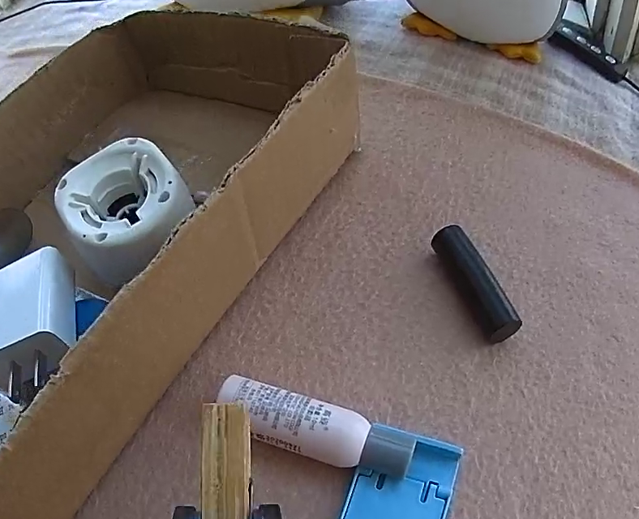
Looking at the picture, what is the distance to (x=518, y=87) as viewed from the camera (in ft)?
1.019

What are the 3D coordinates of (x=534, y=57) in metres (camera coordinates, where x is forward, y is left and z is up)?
(0.328, -0.162, 0.157)

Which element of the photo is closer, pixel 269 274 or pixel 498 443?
pixel 498 443

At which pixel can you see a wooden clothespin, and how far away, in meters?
[225, 478], 0.106 meters

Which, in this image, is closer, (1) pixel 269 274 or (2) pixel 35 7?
(1) pixel 269 274

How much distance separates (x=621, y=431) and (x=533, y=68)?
0.262 metres

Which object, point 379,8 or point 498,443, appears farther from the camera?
point 379,8

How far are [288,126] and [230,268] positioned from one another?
6.0cm

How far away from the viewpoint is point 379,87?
303 mm

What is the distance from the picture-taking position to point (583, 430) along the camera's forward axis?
17.3 cm

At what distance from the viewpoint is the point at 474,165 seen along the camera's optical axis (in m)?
0.260

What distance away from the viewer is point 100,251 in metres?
0.178

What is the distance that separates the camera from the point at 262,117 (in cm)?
28.4

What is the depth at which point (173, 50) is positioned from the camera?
0.945 feet

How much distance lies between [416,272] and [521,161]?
104 mm

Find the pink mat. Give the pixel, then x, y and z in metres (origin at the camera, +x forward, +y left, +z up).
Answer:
[589, 518], at (0.152, -0.108, -0.087)

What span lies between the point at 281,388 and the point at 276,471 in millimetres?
33

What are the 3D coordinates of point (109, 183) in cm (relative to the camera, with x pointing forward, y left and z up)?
(19.8, 8.6, 3.6)

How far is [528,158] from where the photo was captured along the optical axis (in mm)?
263
